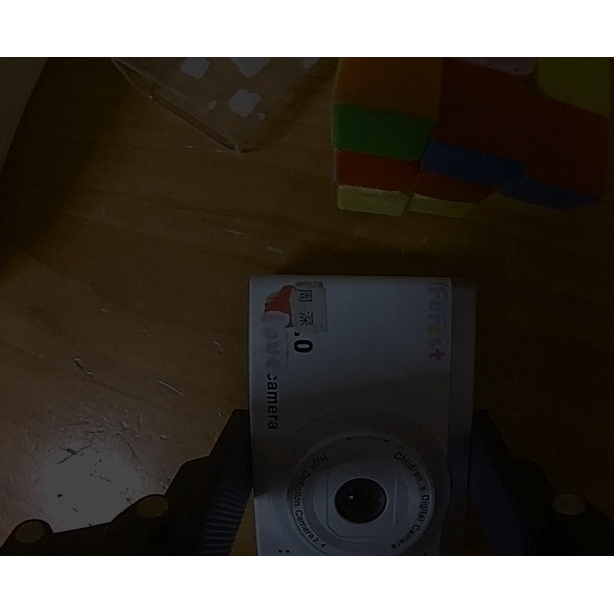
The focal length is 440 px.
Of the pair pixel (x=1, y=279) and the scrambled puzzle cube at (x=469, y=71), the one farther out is pixel (x=1, y=279).
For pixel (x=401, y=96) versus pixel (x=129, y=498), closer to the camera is pixel (x=401, y=96).
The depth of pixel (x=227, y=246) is 12.5 cm.
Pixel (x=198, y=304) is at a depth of 12.5 cm.
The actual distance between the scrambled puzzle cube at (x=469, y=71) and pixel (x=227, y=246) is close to 8.3 cm.
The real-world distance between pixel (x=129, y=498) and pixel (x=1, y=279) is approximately 8.8 cm.
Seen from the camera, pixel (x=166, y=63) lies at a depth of 12.6 cm.
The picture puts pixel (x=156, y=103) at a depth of 12.7 cm.
